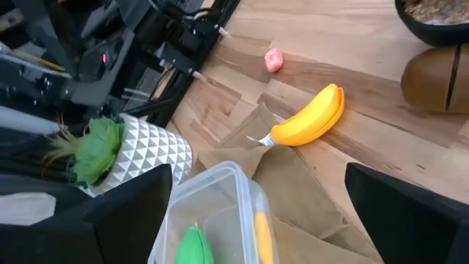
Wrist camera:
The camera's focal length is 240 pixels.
Query: Relative to the gripper, which way, left or right in the camera view, is the banana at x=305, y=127's sideways misalignment?
Result: right
Query: Seen through the front of a slide of this image, which side holds the banana, left or right?
Result: right
Query: If the gripper swept sideways toward the spiky plant, which of its sides, left or right, would the gripper reach first, as seen from the camera?
Result: right
Query: When the spiky plant is dragged toward the photo's centre, which side of it trails, right or left?
Result: left
